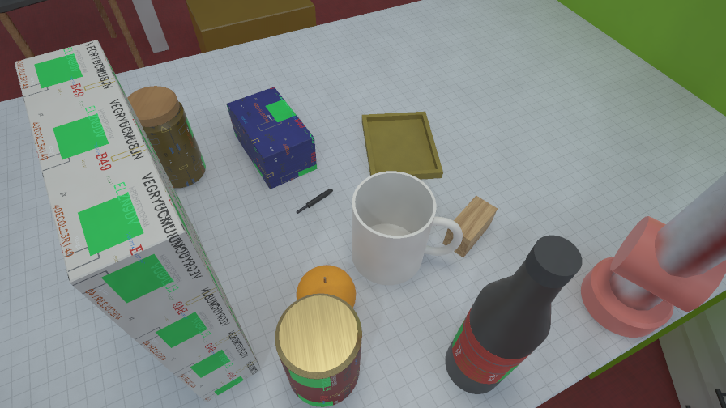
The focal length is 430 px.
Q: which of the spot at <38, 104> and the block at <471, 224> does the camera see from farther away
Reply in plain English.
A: Seen from the camera, of the spot at <38, 104> and the block at <471, 224> the further one is the block at <471, 224>.
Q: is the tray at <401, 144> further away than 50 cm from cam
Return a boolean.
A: True
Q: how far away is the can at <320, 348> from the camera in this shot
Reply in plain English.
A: Looking through the camera, the can at <320, 348> is about 35 cm away.
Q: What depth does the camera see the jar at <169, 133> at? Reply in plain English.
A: The distance between the camera and the jar at <169, 133> comes out to 51 cm.
